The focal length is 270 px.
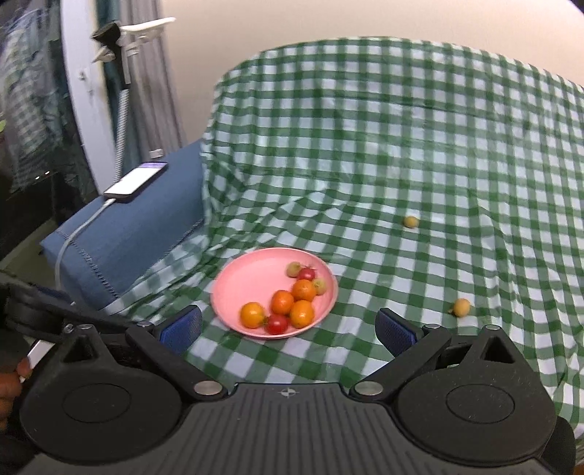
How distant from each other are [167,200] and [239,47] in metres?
0.726

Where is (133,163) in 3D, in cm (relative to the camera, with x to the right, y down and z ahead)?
(-59.1, -30.5, 89.1)

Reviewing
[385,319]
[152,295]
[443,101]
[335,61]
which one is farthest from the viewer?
[335,61]

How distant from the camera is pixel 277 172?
0.730m

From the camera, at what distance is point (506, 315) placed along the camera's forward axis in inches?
12.99

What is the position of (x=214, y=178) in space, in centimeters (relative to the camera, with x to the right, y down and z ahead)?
(-17.5, -15.5, 62.4)

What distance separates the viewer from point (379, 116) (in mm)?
639

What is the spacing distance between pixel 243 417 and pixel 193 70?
123.7cm

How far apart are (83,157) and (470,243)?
7.348 ft

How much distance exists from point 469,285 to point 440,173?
324 millimetres

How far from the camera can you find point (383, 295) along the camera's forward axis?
0.424 m

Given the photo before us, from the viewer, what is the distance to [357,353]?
0.338m

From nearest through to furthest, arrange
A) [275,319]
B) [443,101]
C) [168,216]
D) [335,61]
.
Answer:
[275,319], [168,216], [443,101], [335,61]

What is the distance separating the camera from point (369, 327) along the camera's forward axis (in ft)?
1.228

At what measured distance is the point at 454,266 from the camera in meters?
0.452

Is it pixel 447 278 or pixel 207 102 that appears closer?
pixel 447 278

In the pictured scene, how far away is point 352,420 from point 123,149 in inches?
42.48

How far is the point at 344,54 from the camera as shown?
0.616 metres

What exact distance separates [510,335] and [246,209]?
0.620 metres

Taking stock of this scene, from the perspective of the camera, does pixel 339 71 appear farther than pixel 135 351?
Yes

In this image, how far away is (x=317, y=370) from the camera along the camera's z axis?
0.329 m

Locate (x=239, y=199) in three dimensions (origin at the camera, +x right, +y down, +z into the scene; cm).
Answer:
(-12.3, -11.3, 68.9)

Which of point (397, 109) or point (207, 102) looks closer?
point (397, 109)
